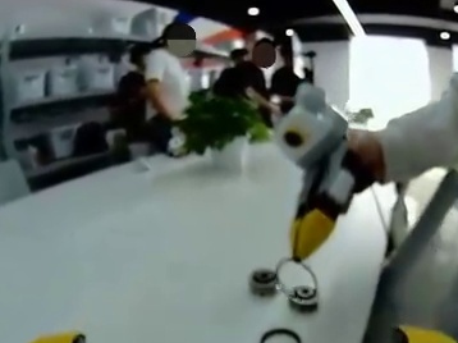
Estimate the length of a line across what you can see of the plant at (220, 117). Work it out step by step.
Real size ~ 29.1 cm
Edge pixels: (179, 127), (256, 109)
Apparent size = sqrt((256 - 179)**2 + (127 - 109)**2) = 79 px
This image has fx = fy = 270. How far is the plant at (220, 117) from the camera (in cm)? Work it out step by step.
Depth = focal length * real size / apparent size = 270 * 29.1 / 79 = 99.5 cm
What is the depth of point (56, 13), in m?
1.750
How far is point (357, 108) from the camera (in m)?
4.532
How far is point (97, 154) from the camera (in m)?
2.160
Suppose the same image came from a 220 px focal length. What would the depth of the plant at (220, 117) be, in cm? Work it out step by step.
Depth = focal length * real size / apparent size = 220 * 29.1 / 79 = 81.0 cm
